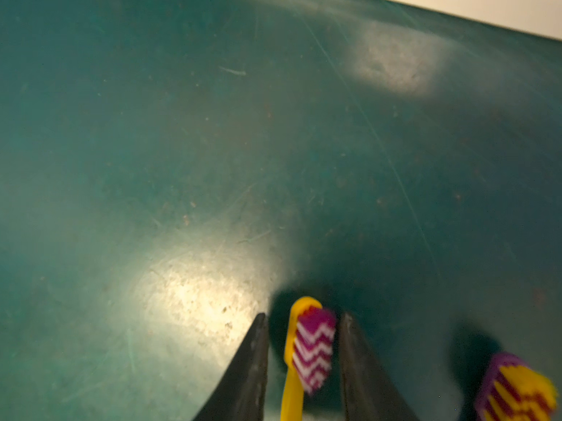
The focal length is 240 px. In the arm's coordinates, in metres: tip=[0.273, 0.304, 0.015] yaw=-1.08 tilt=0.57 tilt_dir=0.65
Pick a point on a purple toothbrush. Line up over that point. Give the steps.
Purple toothbrush: pixel (514, 389)
Going straight down, the gripper lands at: (300, 328)
Gap right in the image ≈ 0.069 m
Gap up in the image ≈ -0.009 m
Image right, in the arm's axes = (cos(yaw), sin(yaw)) = (cos(-1.08), sin(-1.08)) = (0.471, -0.882)
Image up, in the arm's axes = (-sin(yaw), cos(yaw)) = (0.882, 0.471)
Move = gap right * image right + gap up * image up = 0.069 * (0.471, -0.882) + (-0.009) * (0.882, 0.471) = (0.025, -0.065) m
Goal = tip + move = (0.273, 0.304) + (0.025, -0.065) = (0.298, 0.239) m
Distance to move = sqrt(0.025^2 + (-0.065)^2) = 0.070 m
Lined up to begin with (within 0.02 m)? 0.070 >= 0.02, so no
